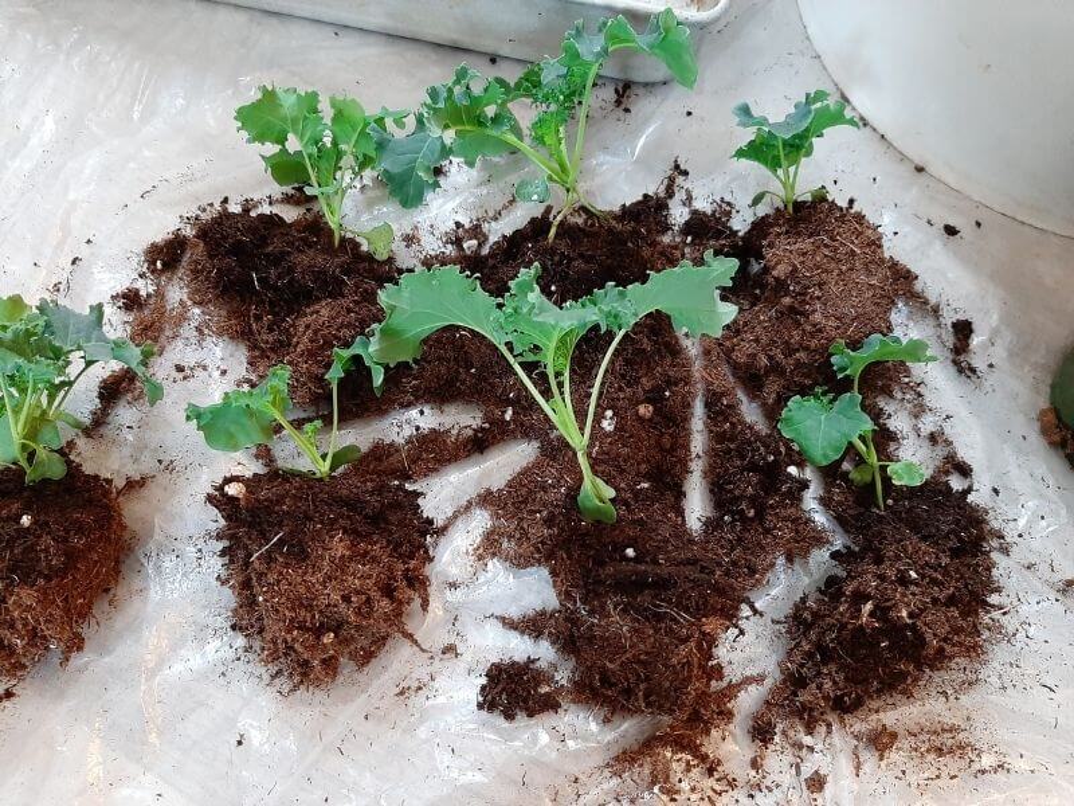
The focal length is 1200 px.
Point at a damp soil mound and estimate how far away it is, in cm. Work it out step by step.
Pixel: (886, 603)
Edges: (768, 738), (969, 501)
Size in pixels = √((969 − 768)² + (738 − 501)²) = 311 px
True size ≈ 9.4 cm
Depth = focal length × true size / size in pixels = 1200 × 9.4 / 311 = 36.3 cm
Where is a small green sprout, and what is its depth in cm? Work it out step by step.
Pixel: (548, 336)
Edges: (363, 336), (717, 333)
Size in pixels = √((717 − 363)² + (336 − 333)²) = 354 px
True size ≈ 10.1 cm
Depth = focal length × true size / size in pixels = 1200 × 10.1 / 354 = 34.2 cm
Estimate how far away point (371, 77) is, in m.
0.434
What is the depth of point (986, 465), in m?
0.393
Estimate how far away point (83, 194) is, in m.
0.418
